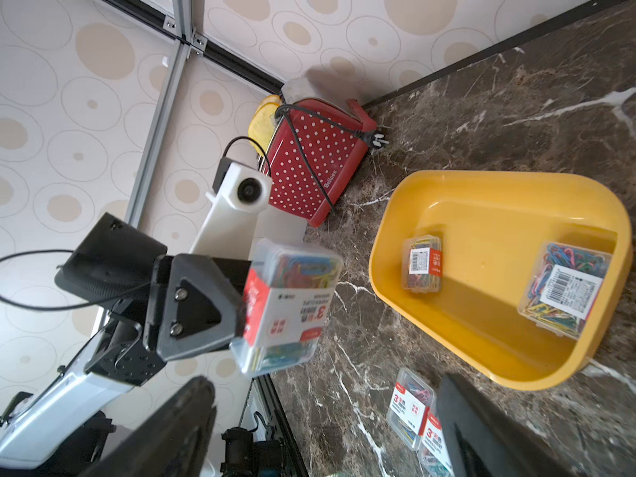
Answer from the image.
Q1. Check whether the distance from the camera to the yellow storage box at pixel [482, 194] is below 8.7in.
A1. No.

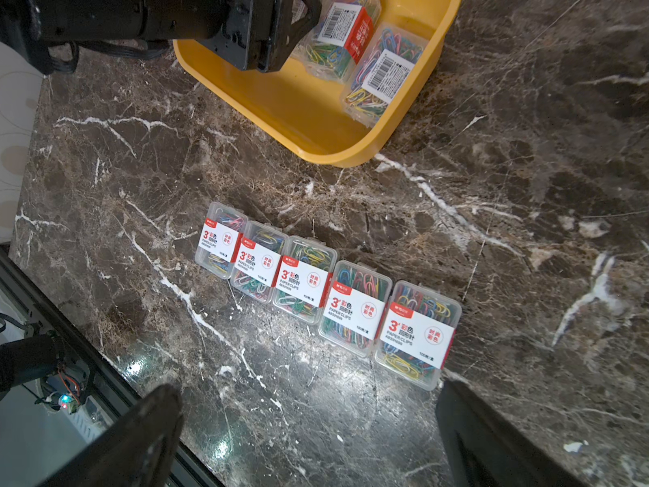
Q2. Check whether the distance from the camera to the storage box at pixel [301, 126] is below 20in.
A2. Yes.

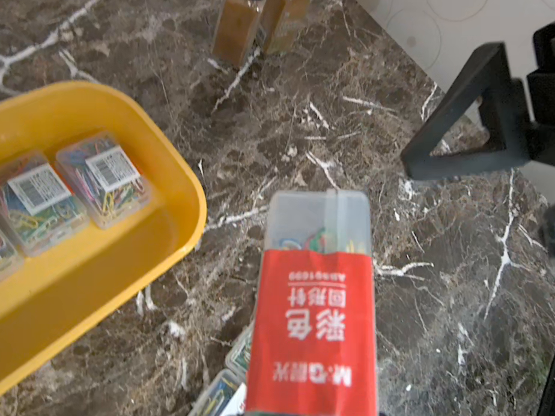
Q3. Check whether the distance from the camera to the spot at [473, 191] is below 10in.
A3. No.

